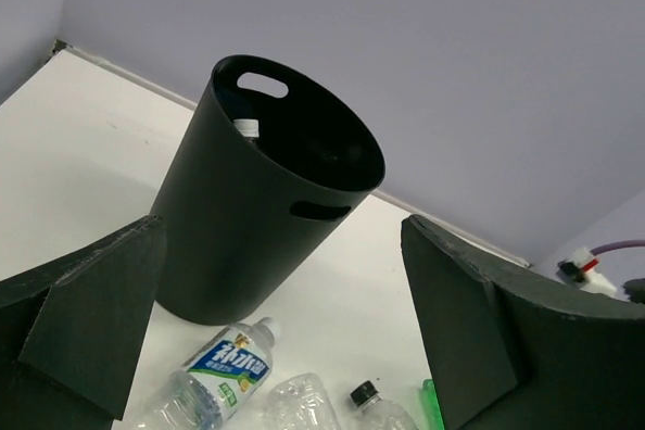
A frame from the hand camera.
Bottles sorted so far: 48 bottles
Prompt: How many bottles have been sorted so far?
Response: So far, 48 bottles have been sorted.

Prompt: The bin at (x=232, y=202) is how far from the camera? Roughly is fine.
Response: Its depth is about 37 centimeters.

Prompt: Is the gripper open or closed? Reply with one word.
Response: Open

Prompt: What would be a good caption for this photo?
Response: A gripper's view of plastic bottles lying in front of a black bin on a white surface.

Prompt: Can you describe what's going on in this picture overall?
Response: A black container with cut-out handles stands on a white surface near a pale wall, with the white cap of something showing inside it. Several clear plastic bottles lie in front of it, one with a blue, white and green label. Two dark gripper fingers reach in from the left and right edges.

